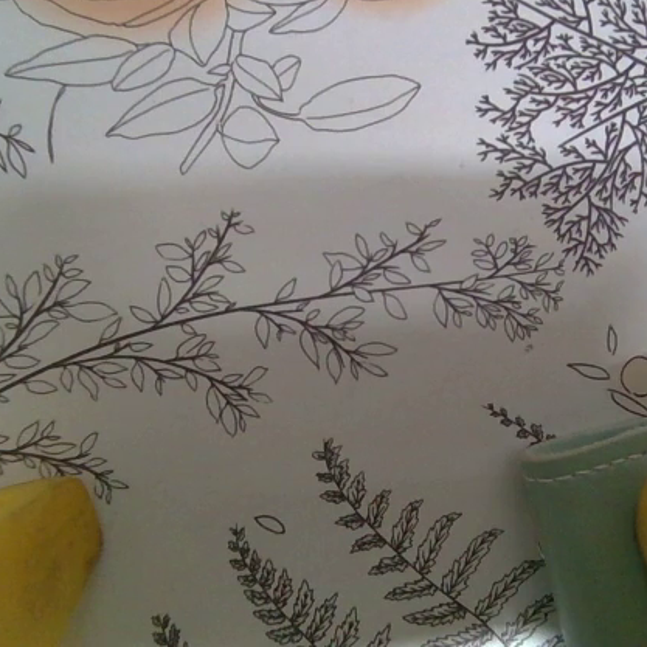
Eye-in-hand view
Question: how much do i slide the jaws over and up or down so they're lined up on the card holder seen at (593, 514)
Roughly is fine. Answer in a sentence.
Answer: The end effector points straight at the card holder seen at (593, 514) after shifting 3 centimetres right and 0 centimetres down.

Question: What is the depth value of the card holder seen at (593, 514)? Roughly is fine. Answer in a sentence.
Answer: By my estimate, the card holder seen at (593, 514) is 9 centimetres from the camera.

